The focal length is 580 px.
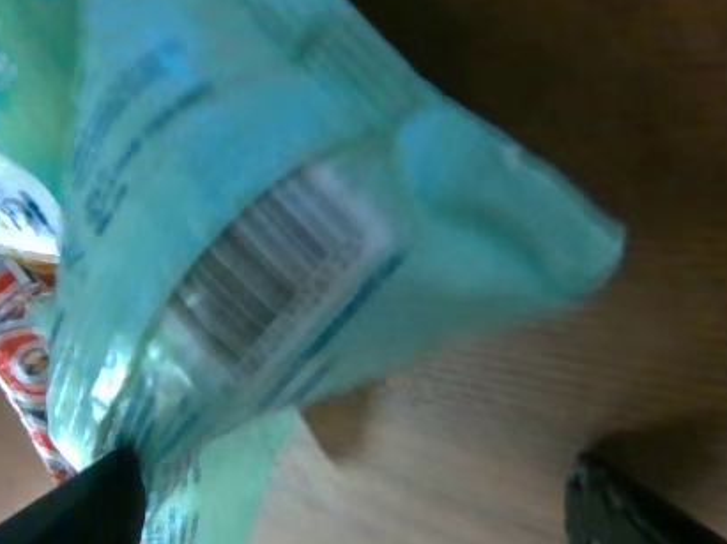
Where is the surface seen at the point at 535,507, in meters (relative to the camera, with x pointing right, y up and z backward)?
(0.032, -0.044, -0.107)

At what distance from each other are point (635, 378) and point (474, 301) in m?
0.039

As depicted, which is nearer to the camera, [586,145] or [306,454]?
[586,145]

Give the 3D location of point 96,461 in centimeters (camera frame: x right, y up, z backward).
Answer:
(-4.0, -2.8, -8.4)

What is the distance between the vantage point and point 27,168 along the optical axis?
0.349 ft

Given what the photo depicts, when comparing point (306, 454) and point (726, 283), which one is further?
point (306, 454)

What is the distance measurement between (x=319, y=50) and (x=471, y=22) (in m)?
0.027

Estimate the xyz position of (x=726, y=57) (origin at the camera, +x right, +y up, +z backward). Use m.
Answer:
(0.041, 0.024, -0.065)

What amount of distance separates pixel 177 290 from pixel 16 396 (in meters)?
0.130

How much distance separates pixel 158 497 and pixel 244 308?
4.7 centimetres

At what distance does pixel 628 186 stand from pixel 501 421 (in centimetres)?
4.8

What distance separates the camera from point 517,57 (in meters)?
0.079

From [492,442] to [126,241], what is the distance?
7.4 cm

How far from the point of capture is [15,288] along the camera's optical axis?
0.499 feet

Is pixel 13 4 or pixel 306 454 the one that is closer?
pixel 13 4

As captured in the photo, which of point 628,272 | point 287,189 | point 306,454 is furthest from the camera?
point 306,454

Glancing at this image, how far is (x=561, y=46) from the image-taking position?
75 millimetres

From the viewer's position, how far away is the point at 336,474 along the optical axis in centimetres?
14.0

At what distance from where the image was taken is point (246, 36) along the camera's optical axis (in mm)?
67

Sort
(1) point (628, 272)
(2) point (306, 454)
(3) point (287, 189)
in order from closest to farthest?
(3) point (287, 189), (1) point (628, 272), (2) point (306, 454)

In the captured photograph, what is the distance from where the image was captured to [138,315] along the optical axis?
6.8 cm

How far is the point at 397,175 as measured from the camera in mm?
60

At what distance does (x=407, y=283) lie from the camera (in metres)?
0.060
